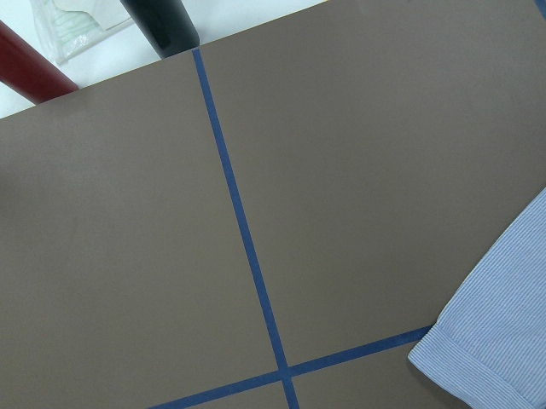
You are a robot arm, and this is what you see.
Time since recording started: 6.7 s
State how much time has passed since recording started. 6.7 seconds have passed since recording started.
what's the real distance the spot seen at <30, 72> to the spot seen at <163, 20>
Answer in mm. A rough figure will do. 194 millimeters.
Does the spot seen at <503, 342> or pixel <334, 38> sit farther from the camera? Pixel <334, 38>.
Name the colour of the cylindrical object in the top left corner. Dark red
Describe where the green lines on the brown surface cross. The lines on the brown surface are blue, not green, and they cross near the bottom of the photo.
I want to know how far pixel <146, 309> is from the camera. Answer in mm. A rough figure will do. 433 millimeters.
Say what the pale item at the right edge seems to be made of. Ribbed fabric
